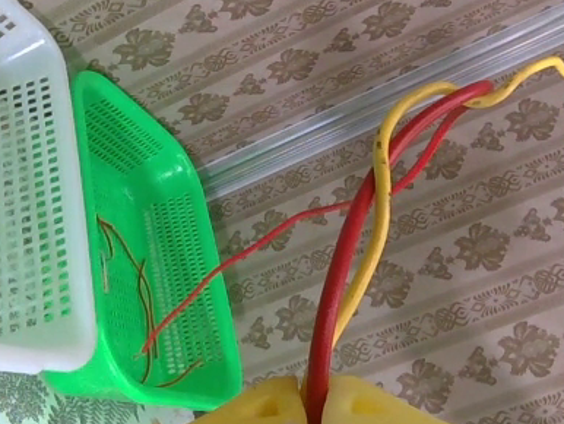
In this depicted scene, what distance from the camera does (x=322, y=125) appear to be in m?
0.861

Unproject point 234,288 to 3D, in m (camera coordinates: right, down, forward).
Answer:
(-0.070, 0.114, 0.858)

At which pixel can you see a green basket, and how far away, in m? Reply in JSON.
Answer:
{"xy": [149, 215], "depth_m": 0.812}

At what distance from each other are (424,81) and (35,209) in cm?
56.3

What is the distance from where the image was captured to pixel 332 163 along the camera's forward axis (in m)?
0.867

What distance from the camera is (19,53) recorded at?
1.844 ft

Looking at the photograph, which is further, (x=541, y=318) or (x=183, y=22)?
(x=541, y=318)

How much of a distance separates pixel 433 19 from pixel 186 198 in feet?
1.353

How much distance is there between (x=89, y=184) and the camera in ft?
1.780

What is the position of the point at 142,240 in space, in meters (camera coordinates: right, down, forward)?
(-0.191, 0.039, 0.790)

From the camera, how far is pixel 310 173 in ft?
2.873

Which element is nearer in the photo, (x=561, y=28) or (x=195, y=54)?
(x=195, y=54)

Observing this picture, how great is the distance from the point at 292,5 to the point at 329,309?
62.3 centimetres

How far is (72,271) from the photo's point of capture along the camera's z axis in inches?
18.50

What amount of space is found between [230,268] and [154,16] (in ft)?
1.296

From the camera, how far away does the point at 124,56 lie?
0.659 metres

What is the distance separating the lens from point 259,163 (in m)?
0.894

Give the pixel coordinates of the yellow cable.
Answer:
(383, 203)

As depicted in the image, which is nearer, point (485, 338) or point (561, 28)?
point (485, 338)
